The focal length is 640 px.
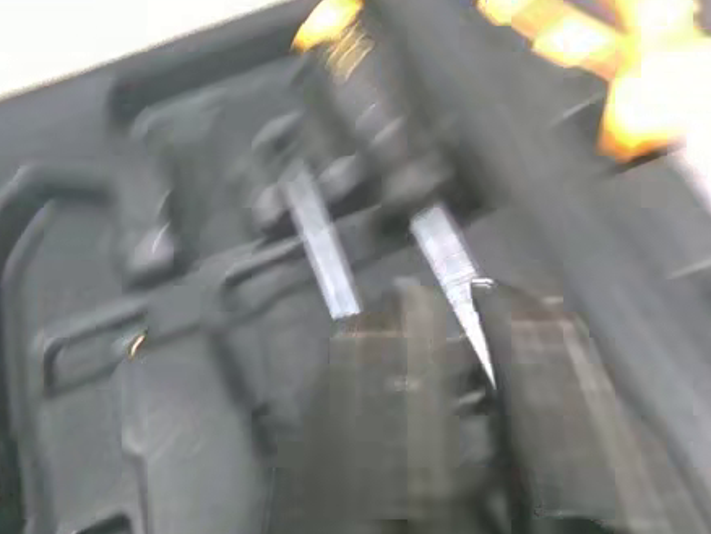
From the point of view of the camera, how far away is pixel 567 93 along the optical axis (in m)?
0.163

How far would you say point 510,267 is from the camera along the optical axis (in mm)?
146

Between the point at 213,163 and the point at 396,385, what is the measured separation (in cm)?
14.2

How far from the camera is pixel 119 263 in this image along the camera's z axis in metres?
0.172

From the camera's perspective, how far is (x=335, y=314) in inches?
5.87

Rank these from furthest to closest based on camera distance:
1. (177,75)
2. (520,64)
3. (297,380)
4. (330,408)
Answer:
(177,75), (520,64), (297,380), (330,408)

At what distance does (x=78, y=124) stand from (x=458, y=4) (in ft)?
0.394

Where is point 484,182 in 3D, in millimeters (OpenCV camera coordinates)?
(33, -21, 158)

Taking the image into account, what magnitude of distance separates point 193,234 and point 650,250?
11.7 centimetres

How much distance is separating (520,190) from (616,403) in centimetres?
9.4

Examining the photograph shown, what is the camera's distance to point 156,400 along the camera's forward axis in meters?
0.145

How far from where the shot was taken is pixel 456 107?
6.59 inches

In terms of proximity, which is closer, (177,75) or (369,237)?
(369,237)

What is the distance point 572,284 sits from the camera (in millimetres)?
136

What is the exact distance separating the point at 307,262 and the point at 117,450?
0.204ft

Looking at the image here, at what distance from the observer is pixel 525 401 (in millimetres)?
64

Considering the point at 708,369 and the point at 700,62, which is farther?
the point at 700,62

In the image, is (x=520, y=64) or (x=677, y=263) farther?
(x=520, y=64)

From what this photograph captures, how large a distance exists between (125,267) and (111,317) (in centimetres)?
1.4

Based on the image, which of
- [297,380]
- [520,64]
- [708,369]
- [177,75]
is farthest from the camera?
[177,75]

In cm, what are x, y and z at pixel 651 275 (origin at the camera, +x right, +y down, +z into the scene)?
(6.3, 0.2, 13.2)

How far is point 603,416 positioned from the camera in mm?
61

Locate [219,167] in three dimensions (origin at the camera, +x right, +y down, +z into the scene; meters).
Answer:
(-0.040, -0.029, 0.190)
